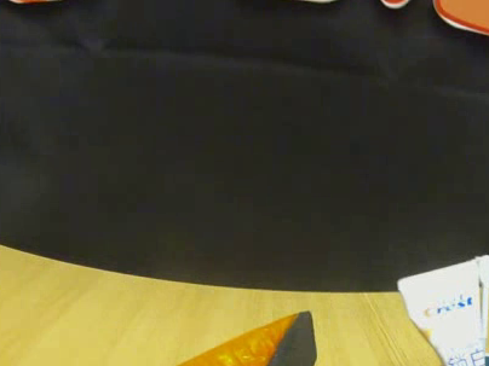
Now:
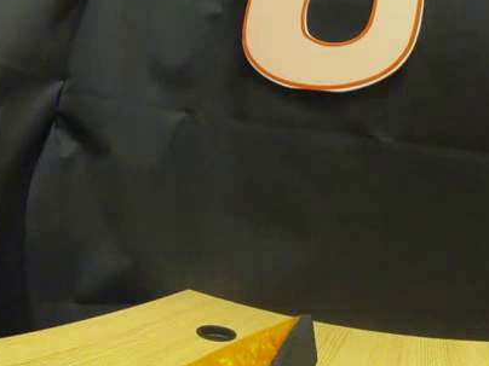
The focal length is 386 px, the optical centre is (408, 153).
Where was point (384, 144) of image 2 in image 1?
[94, 54]
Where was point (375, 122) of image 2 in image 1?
[89, 30]
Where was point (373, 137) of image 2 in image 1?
[85, 47]
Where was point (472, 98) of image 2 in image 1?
out of view
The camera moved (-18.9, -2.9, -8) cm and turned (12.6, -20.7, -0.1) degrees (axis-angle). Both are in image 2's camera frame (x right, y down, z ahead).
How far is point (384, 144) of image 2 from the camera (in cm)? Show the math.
Same point in image 1: (94, 54)
Lens distortion: too large to triangulate
Estimated depth ≈ 53.6 cm
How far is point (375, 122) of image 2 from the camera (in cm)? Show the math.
Same point in image 1: (89, 30)
Lens distortion: too large to triangulate
Estimated depth ≈ 53.5 cm
